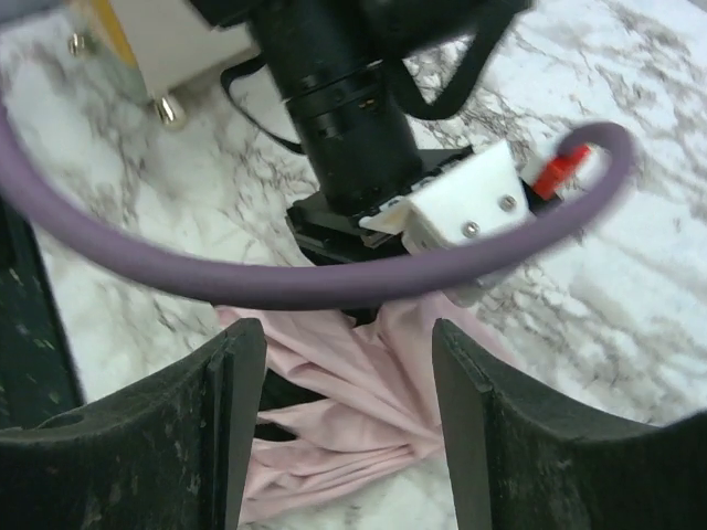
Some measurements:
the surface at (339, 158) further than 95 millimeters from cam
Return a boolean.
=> true
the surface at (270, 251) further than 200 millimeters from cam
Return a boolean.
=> true
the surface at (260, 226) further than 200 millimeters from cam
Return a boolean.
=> true
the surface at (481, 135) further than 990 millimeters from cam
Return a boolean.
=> false
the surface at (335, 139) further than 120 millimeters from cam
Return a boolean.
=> true
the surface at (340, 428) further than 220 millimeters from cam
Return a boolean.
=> true
